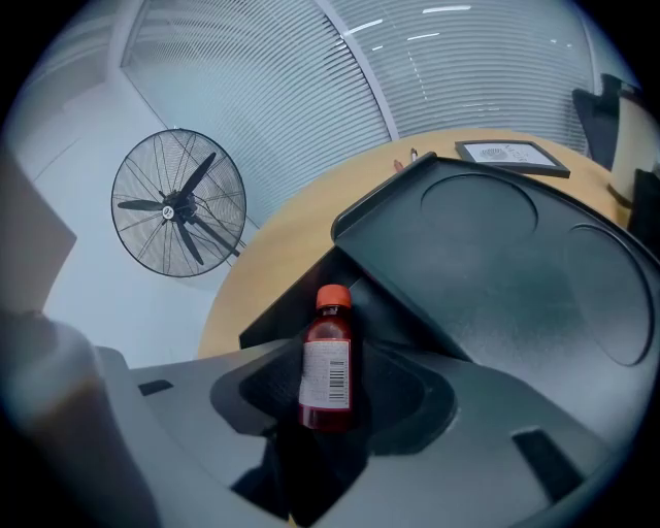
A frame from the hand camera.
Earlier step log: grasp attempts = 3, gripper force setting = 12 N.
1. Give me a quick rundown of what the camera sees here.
A fisheye view of a room with a curved wooden table holding a dark tray and a framed sheet. A small dark red bottle with an orange cap and a white label is in front of the camera, by the gripper. A black fan stands to the left, with blinds behind glass in the background.
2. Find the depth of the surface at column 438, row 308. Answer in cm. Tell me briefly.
Around 6.4 cm.
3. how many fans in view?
One
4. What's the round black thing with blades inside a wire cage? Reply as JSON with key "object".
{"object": "fan"}
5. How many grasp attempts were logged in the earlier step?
The log shows 3 grasp attempts.
